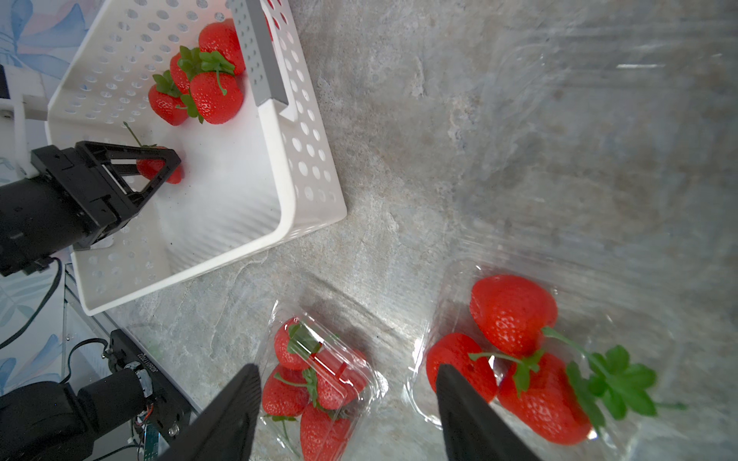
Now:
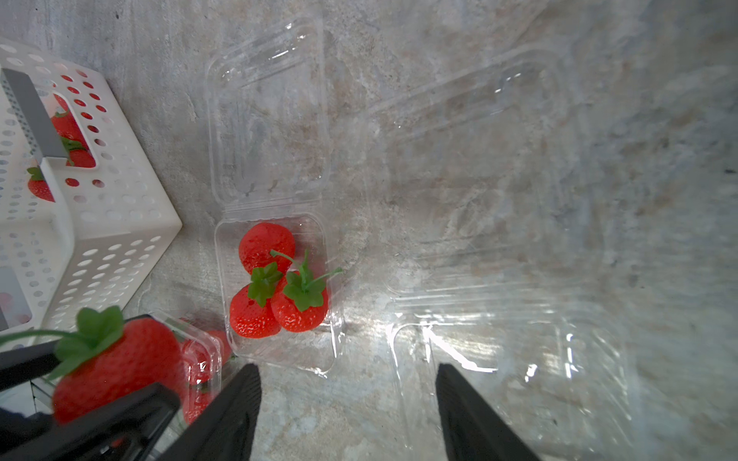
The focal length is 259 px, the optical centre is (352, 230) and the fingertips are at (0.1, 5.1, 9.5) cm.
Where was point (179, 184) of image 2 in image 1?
[358, 165]
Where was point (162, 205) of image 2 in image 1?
[334, 184]
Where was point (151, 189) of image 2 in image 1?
[327, 161]
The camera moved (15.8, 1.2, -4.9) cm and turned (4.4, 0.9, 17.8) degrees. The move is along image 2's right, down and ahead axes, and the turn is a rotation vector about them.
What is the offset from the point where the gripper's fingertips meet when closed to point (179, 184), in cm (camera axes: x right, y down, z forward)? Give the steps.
In image 1: (358, 165)
Lens distortion: small
Without the rotation = (358, 165) rotated by (-4.4, -0.9, -17.8) degrees = (337, 187)
Parallax in x = 337 - 179 = 158 px
Pixels from centre = 337 - 352 = -15 px
Depth = (focal length * move right - pixels from centre * move ahead) / parallax = (259 * 15.8 - (-15) * (-4.9)) / 158 = (4092.2 - 73.5) / 158 = 4018.7 / 158 = 25.4 cm
Right of the camera ≈ -16.9 cm
Down from the camera ≈ -4.2 cm
From the fingertips = (right, down, depth) - fingertips = (-16.9, -4.2, 25.4) - (0.1, 5.1, 9.5) = (-17.0, -9.3, 15.9) cm
Between the fingers? no
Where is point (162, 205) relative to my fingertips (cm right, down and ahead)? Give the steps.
In image 1: (334, 184)
Lens distortion: small
Without the rotation = (334, 184) rotated by (-4.4, -0.9, -17.8) degrees = (320, 212)
Parallax in x = 320 - 162 = 158 px
Pixels from centre = 320 - 352 = -32 px
Depth = (focal length * move right - pixels from centre * move ahead) / parallax = (259 * 15.8 - (-32) * (-4.9)) / 158 = (4092.2 - 156.8) / 158 = 3935.4 / 158 = 24.9 cm
Right of the camera = (x - centre x) * depth / focal length = (162 - 352) * 24.9 / 259 = -18.3 cm
Down from the camera = (y - centre y) * depth / focal length = (205 - 230) * 24.9 / 259 = -2.4 cm
From the fingertips = (right, down, depth) - fingertips = (-18.3, -2.4, 24.9) - (0.1, 5.1, 9.5) = (-18.4, -7.5, 15.4) cm
Between the fingers? no
